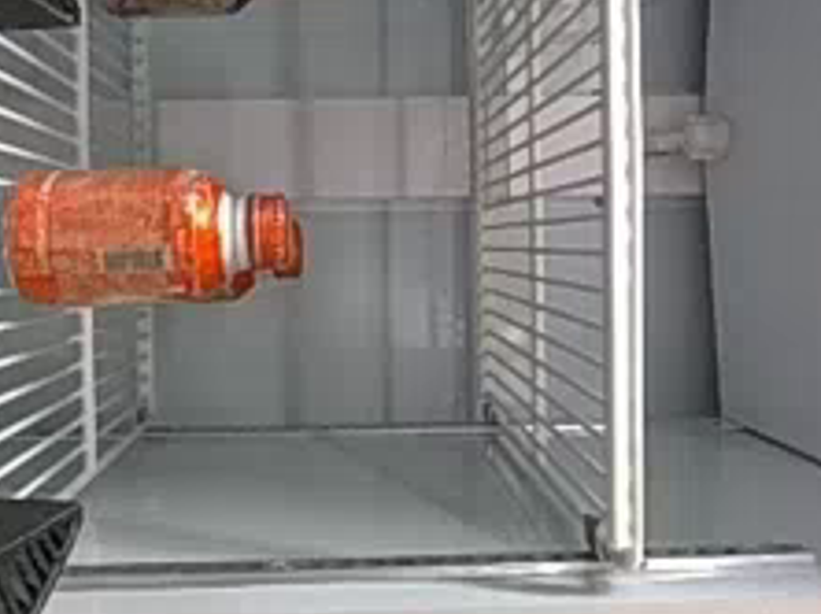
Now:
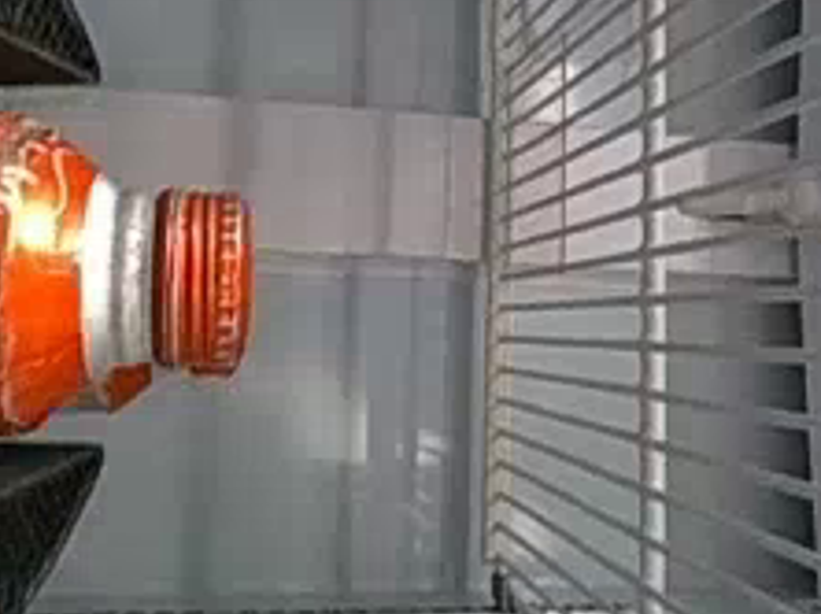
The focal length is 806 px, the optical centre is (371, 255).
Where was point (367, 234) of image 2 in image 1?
[392, 183]
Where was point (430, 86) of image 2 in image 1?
[433, 74]
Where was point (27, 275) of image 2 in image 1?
[201, 237]
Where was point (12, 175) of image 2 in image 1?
[191, 199]
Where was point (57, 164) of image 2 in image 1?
[207, 191]
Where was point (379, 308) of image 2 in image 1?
[404, 232]
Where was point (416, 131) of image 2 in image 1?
[421, 109]
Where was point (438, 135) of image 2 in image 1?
[437, 110]
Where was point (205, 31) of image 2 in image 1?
[275, 52]
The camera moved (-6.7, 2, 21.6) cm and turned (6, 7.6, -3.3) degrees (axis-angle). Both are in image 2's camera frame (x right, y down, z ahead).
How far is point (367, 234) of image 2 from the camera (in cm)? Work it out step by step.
Same point in image 1: (392, 183)
Lens distortion: small
Without the rotation = (392, 183) rotated by (-6, -7.6, 3.3) degrees = (287, 266)
Disparity in x = 287 - 367 = -80 px
Pixels from centre = 287 - 371 = -84 px
Depth = (focal length * move right - pixels from centre * move ahead) / disparity = (806 * (-6.7) - (-84) * 21.6) / (-80) = (-5400.2 - (-1814.4)) / (-80) = -3585.8 / (-80) = 44.8 cm
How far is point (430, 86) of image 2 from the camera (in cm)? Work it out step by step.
Same point in image 1: (433, 74)
Lens distortion: small
Without the rotation = (433, 74) rotated by (-6, -7.6, 3.3) degrees = (333, 162)
Disparity in x = 333 - 430 = -97 px
Pixels from centre = 333 - 371 = -38 px
Depth = (focal length * move right - pixels from centre * move ahead) / disparity = (806 * (-6.7) - (-38) * 21.6) / (-97) = (-5400.2 - (-820.8)) / (-97) = -4579.4 / (-97) = 47.2 cm
